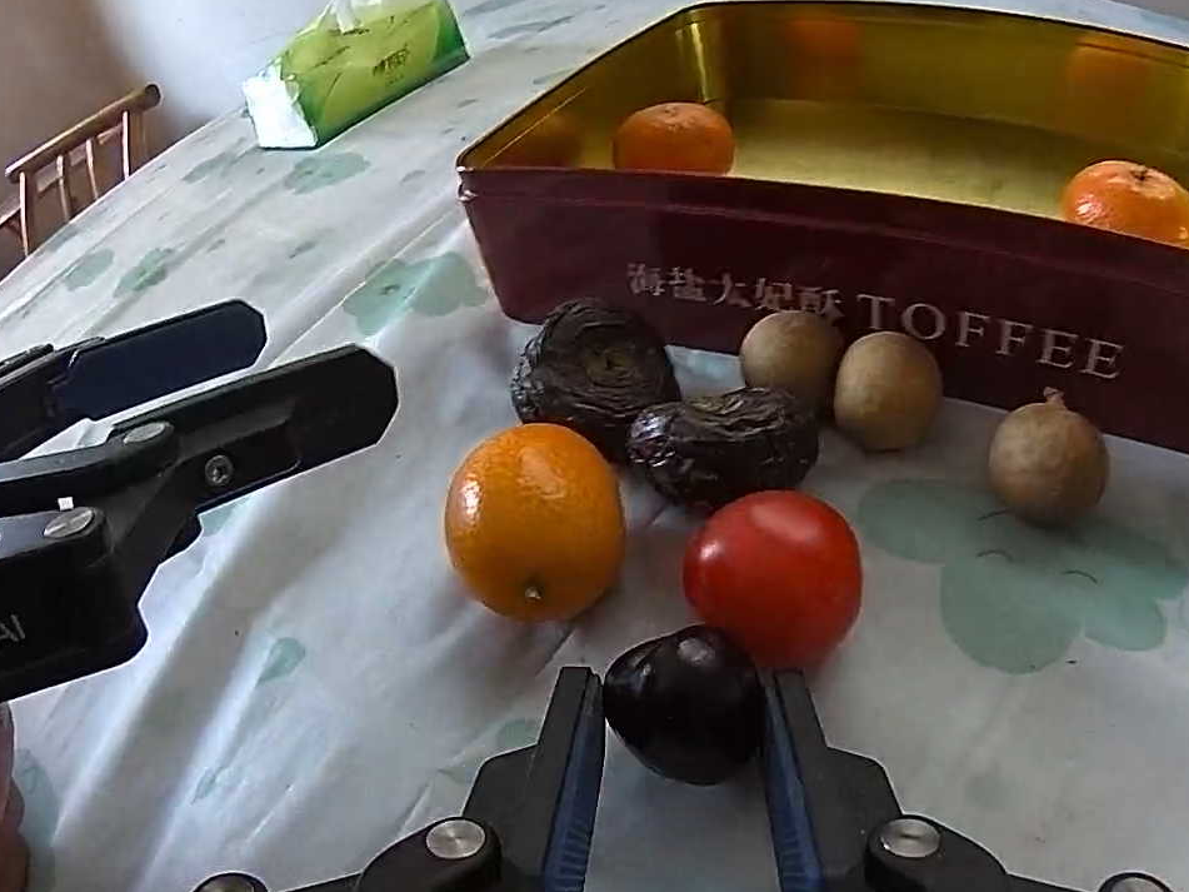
1. The green tissue pack sits toward which compass direction, west or east, if this photo was taken with the camera level and looking north?
Options: east | west
west
2. From the camera's view, the green tissue pack is on which side of the red tomato at (772, 569): right or left?
Options: left | right
left
3. In standard image coordinates, where y grows downward, which of the red tomato at (772, 569) or the green tissue pack has the larger y value?
Options: the green tissue pack | the red tomato
the red tomato
4. Would the green tissue pack need a longer hook than the dark fruit at (682, 698) to pull it in to the camera?
Options: no | yes
yes
5. If a lamp at the camera lit two equally pale objects, which would get less light, the green tissue pack or the red tomato at (772, 569)?
Options: the green tissue pack | the red tomato
the green tissue pack
